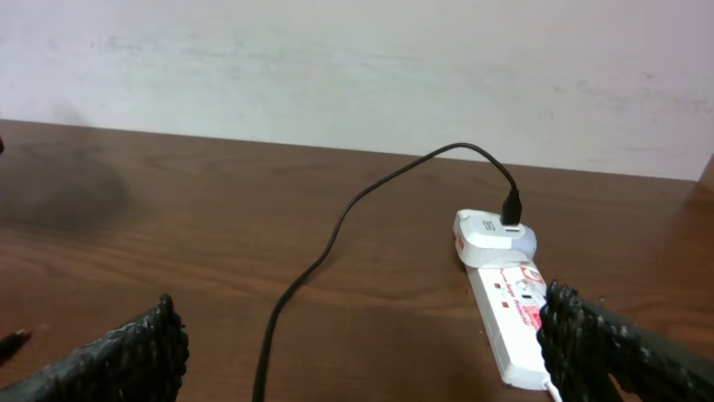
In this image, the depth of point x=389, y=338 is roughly 11.6 in.
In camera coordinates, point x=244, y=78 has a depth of 22.7 in.
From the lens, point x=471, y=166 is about 23.1 in away.
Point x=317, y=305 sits 12.6 in from the camera.
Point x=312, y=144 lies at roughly 24.7 in from the camera.
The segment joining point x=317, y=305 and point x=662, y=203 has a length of 20.6 in.
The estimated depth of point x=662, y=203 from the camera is 20.4 in.
